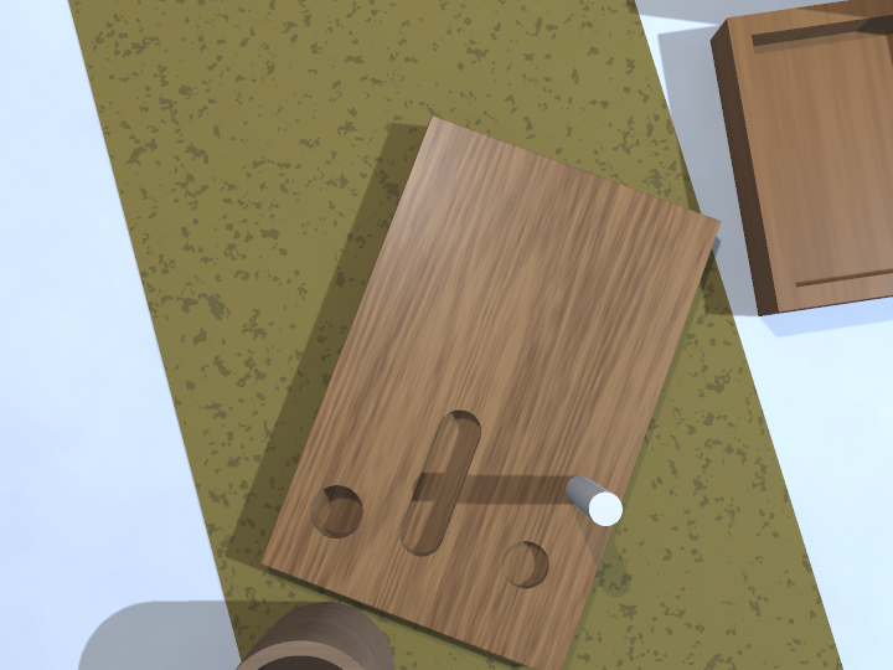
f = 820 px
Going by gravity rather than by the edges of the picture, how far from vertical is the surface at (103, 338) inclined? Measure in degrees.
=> 90 deg.
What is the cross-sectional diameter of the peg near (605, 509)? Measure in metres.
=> 0.01 m.
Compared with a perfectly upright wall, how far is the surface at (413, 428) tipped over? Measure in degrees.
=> 90 deg.
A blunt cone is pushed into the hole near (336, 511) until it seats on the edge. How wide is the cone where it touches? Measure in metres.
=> 0.02 m.
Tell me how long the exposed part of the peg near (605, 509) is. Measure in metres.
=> 0.05 m.
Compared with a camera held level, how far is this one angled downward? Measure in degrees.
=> 86 deg.
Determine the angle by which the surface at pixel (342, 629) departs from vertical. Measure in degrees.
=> 1 deg.
